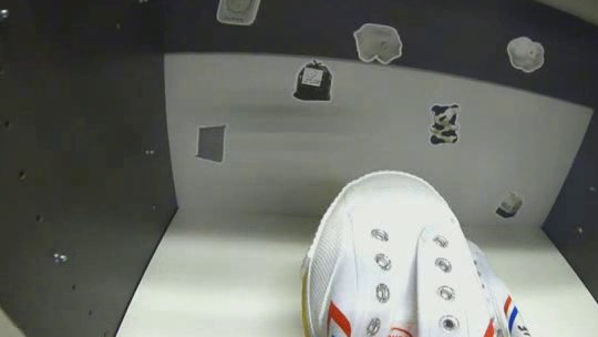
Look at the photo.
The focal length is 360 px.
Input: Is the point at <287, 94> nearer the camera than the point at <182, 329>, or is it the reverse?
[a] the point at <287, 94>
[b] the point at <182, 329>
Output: [b]
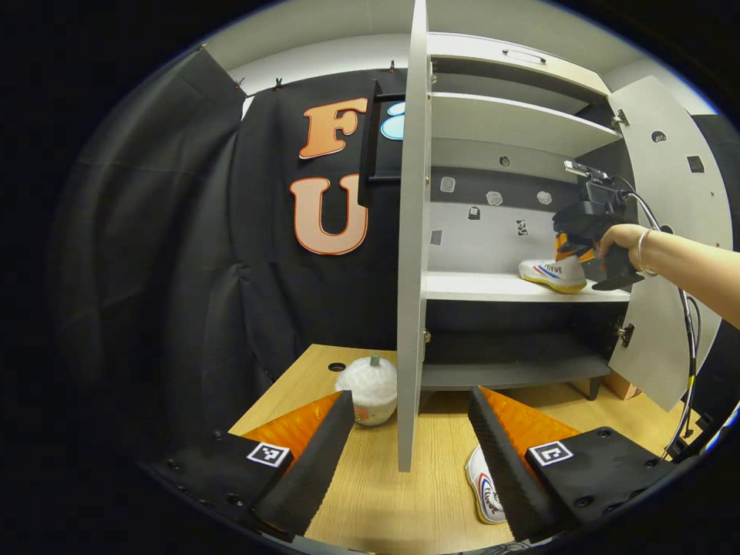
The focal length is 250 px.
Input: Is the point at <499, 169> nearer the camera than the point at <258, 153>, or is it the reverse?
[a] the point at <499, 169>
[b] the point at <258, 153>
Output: [a]
